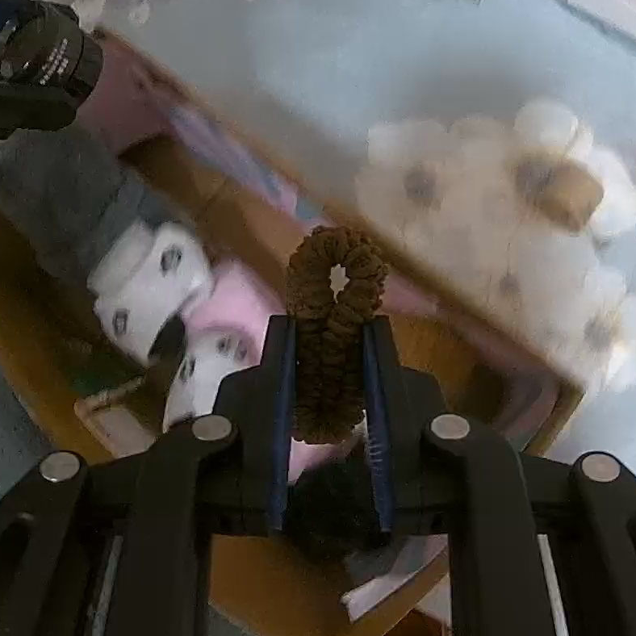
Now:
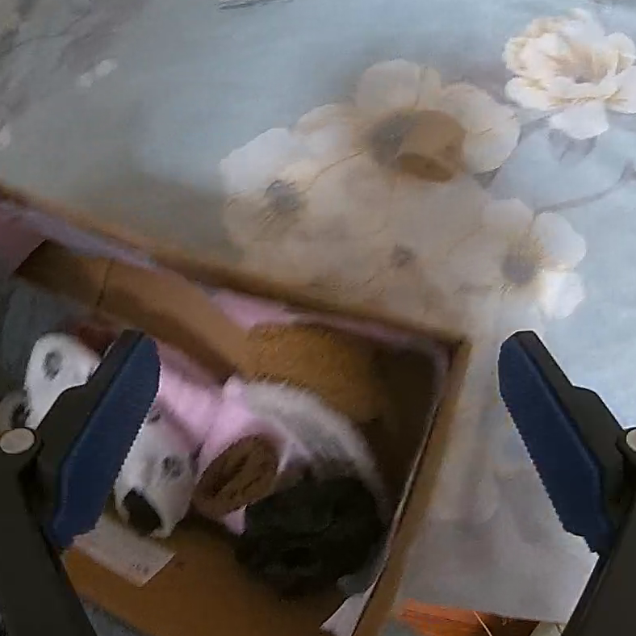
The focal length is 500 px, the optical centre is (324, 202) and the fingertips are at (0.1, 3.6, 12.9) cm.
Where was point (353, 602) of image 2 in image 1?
[378, 585]
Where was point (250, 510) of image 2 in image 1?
[308, 472]
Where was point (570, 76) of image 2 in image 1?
out of view
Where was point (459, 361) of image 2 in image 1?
[573, 405]
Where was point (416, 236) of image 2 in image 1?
[528, 271]
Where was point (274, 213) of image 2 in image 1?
[407, 197]
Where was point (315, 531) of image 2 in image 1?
[364, 508]
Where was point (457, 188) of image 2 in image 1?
[575, 243]
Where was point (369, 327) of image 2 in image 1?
[490, 341]
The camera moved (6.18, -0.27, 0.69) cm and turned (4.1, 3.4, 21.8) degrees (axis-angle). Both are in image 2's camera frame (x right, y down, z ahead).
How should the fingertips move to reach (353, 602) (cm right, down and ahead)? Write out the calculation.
In image 1: (378, 585)
Lens distortion: too large to triangulate
Depth ≈ 14.5 cm
Right of the camera ≈ 1.1 cm
Down from the camera ≈ 15.2 cm
From the fingertips = (right, down, depth) - fingertips = (1.1, 15.2, 14.5) - (0.1, 3.6, 12.9) = (1.0, 11.6, 1.6) cm
Is that point where the fingertips would close? no
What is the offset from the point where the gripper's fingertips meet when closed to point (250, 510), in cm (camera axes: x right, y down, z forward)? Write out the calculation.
In image 1: (308, 472)
Lens distortion: too large to triangulate
Depth ≈ 19.8 cm
Right of the camera ≈ -3.4 cm
Down from the camera ≈ 14.3 cm
From the fingertips = (right, down, depth) - fingertips = (-3.4, 14.3, 19.8) - (0.1, 3.6, 12.9) = (-3.5, 10.7, 6.9) cm
Is that point where the fingertips would close? no
